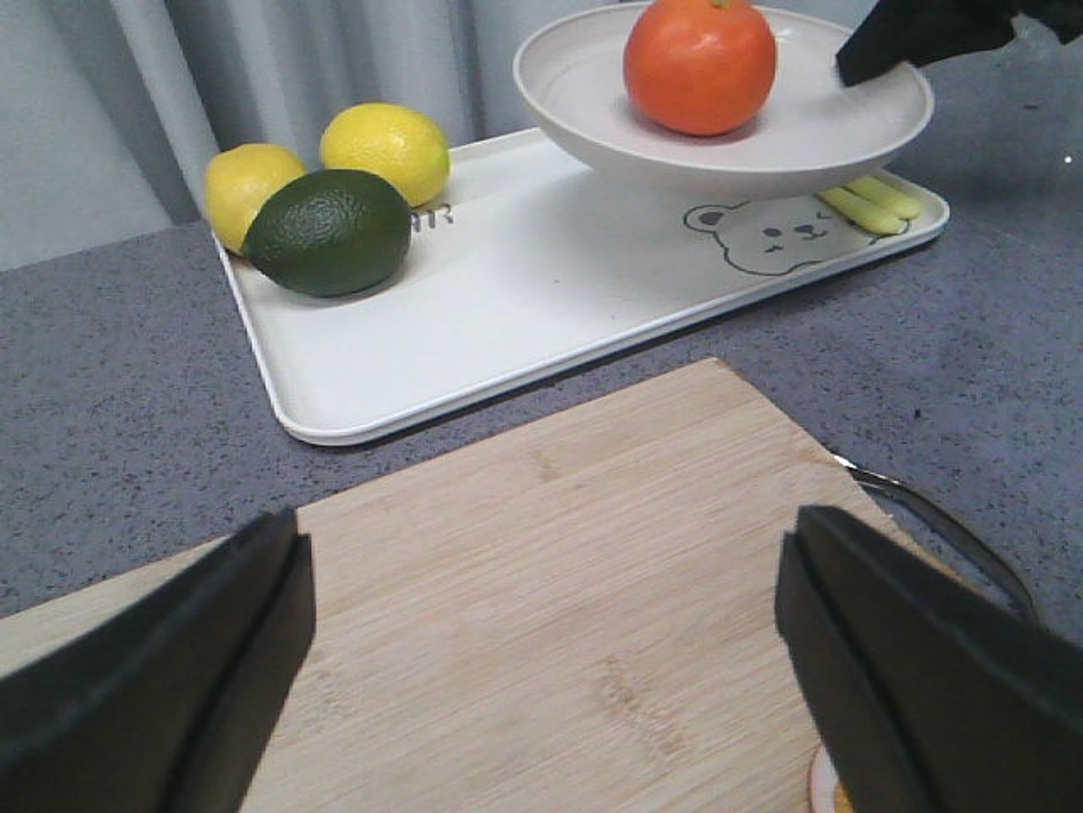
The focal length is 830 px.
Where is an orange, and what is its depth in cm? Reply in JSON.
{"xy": [701, 58], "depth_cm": 36.9}
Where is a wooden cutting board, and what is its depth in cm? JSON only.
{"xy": [547, 639], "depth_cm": 25.7}
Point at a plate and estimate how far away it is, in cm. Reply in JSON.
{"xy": [821, 134], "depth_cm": 40.9}
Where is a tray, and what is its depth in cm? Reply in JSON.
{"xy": [547, 266], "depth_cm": 46.6}
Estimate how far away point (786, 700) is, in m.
0.23
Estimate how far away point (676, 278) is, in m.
0.45
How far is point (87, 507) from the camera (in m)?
0.34
